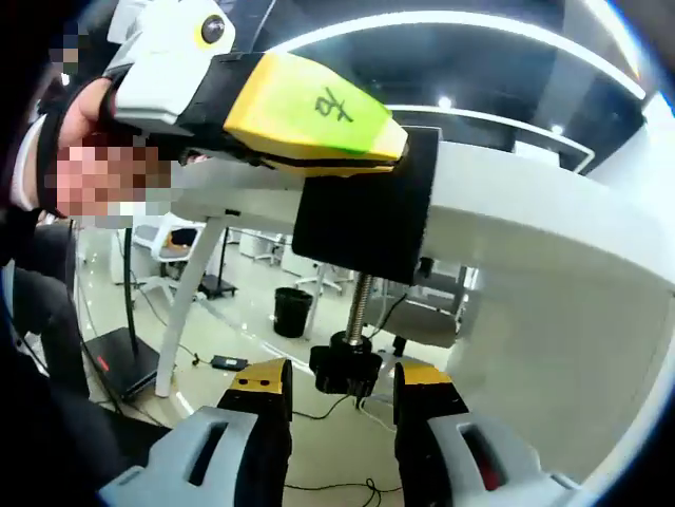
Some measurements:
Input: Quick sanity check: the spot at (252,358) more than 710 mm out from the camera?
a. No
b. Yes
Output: b
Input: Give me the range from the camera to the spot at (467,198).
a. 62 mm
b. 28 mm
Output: a
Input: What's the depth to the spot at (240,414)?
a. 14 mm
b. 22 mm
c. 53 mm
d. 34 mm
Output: c
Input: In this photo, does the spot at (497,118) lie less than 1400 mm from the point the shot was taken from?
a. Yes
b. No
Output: b
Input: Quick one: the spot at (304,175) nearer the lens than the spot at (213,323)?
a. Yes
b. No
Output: a
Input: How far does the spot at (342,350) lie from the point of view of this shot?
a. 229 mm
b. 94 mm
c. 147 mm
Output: b
